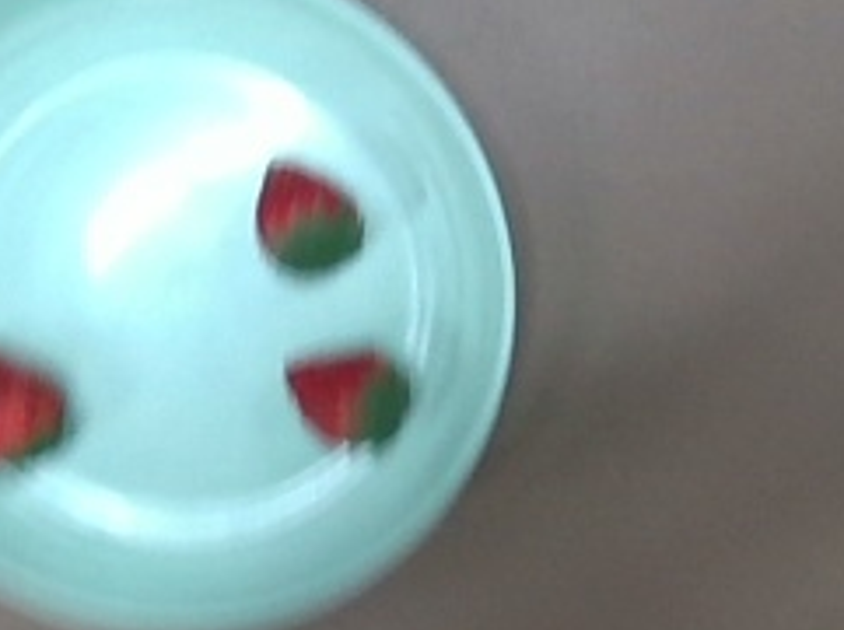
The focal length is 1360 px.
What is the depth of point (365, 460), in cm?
41.7
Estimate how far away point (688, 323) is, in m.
0.419
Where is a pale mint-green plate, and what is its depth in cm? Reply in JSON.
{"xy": [47, 176], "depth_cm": 39.8}
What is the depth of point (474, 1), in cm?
40.1
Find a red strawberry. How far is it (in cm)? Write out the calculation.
Pixel: (351, 397)
Edges: (303, 409), (410, 392)
Span in the image = sqrt((410 - 303)**2 + (409 - 392)**2) = 108 px
True span ~ 3.2 cm
Distance from the camera = focal length * true span / span in the image = 1360 * 3.2 / 108 = 40.3 cm
